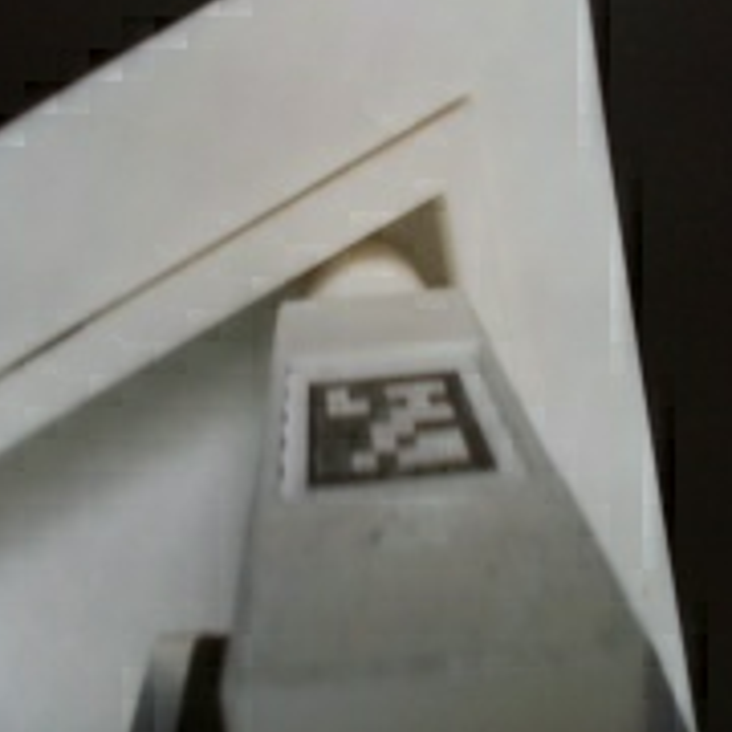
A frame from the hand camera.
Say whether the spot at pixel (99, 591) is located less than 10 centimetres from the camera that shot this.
no
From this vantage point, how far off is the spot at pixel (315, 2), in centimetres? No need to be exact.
about 10 centimetres
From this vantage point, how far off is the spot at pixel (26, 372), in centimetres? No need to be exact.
about 10 centimetres
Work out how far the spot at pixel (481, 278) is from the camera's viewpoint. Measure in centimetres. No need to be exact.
about 11 centimetres
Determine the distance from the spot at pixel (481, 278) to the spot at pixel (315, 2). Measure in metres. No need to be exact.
about 0.04 metres
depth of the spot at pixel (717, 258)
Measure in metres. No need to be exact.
about 0.14 metres
